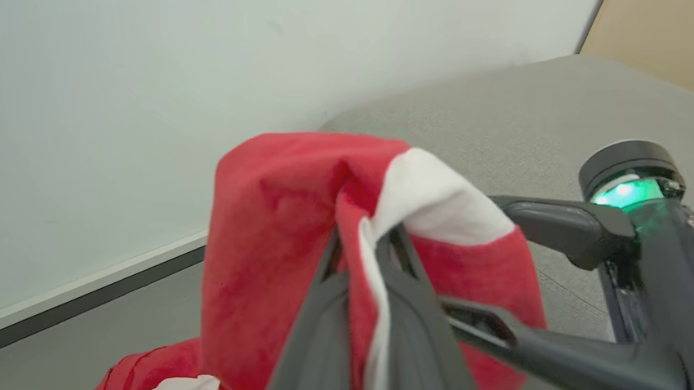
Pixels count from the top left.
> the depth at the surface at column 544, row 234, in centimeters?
That's 15.1 centimeters.
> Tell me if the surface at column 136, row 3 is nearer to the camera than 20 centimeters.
no
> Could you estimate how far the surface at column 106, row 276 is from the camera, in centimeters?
Close to 65.3 centimeters.
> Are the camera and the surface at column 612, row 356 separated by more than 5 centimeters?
yes
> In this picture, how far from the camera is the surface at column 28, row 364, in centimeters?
It's about 58.6 centimeters away.
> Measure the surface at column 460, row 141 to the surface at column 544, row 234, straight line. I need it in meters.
Somewhere around 0.444 meters.
